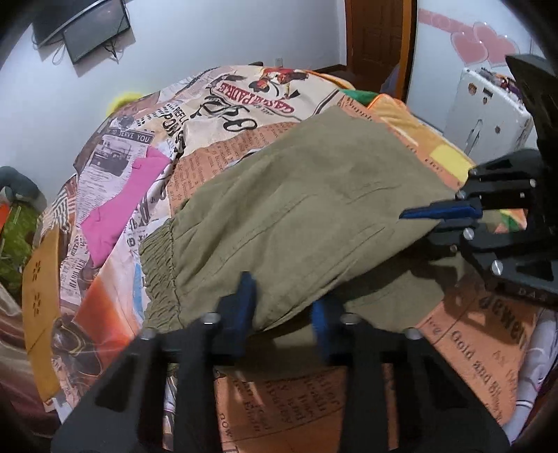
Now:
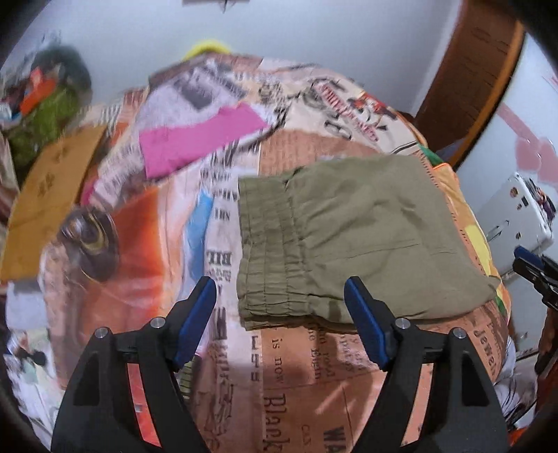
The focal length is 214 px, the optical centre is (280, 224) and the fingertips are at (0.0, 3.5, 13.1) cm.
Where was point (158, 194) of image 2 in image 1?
[103, 281]
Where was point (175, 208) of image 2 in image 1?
[122, 287]
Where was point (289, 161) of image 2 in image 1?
[196, 188]
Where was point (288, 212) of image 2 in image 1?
[170, 253]
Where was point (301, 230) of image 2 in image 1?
[174, 269]
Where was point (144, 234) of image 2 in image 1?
[108, 321]
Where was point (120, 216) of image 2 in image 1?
[80, 317]
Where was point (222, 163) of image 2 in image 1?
[142, 222]
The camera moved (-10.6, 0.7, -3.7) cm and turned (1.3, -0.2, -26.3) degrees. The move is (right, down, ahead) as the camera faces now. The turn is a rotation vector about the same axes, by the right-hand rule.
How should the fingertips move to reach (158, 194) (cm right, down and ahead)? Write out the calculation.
Match in image 1: (103, 281)
Lens distortion: too large to triangulate
Depth by eye: about 27.0 cm
Right of the camera: about -17.4 cm
Down from the camera: about -4.2 cm
From the fingertips = (right, down, depth) - fingertips = (-17.4, -4.2, 27.0) - (0.0, 3.5, 13.1) = (-17.4, -7.7, 13.9) cm
Would the fingertips close on that exact spot? no
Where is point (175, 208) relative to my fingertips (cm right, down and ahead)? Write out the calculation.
Match in image 1: (122, 287)
Lens distortion: too large to triangulate
Depth by eye: about 28.7 cm
Right of the camera: about -15.4 cm
Down from the camera: about -2.3 cm
From the fingertips = (right, down, depth) - fingertips = (-15.4, -2.3, 28.7) - (0.0, 3.5, 13.1) = (-15.4, -5.8, 15.6) cm
Would the fingertips close on that exact spot? no
